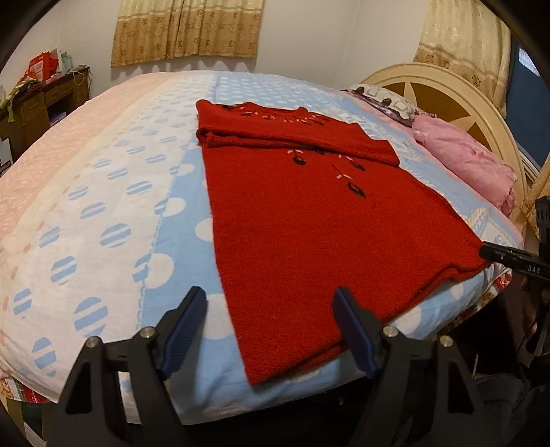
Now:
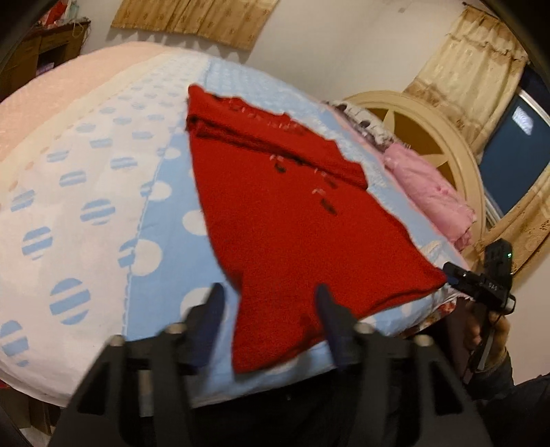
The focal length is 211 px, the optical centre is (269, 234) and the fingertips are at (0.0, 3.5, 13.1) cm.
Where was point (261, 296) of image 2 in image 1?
[279, 297]
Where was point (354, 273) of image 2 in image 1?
[390, 257]
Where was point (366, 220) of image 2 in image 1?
[401, 198]
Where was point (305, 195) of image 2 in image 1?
[328, 183]
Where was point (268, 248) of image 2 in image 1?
[285, 244]
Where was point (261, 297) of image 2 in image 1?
[279, 298]
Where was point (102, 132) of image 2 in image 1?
[117, 164]
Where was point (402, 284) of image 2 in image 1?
[448, 263]
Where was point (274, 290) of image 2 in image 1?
[294, 288]
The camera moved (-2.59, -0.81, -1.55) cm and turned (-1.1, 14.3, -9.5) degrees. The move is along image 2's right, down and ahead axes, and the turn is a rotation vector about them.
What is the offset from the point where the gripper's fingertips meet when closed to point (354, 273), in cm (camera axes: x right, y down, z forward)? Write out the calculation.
Match in image 1: (390, 257)
Lens distortion: too large to triangulate
Depth by eye ≈ 18.8 cm
Right of the camera ≈ 8.2 cm
Down from the camera ≈ 3.7 cm
From the fingertips = (right, down, depth) − fingertips = (8.2, 3.7, 18.8) − (0.0, 3.5, 13.1) = (8.2, 0.2, 5.7) cm
Between the fingers? no
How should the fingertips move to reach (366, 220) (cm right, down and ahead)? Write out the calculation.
Match in image 1: (401, 198)
Lens distortion: too large to triangulate
Depth by eye ≈ 28.9 cm
Right of the camera ≈ 14.4 cm
Down from the camera ≈ -2.0 cm
From the fingertips = (right, down, depth) − fingertips = (14.4, -2.0, 28.9) − (0.0, 3.5, 13.1) = (14.4, -5.5, 15.8) cm
Between the fingers? no
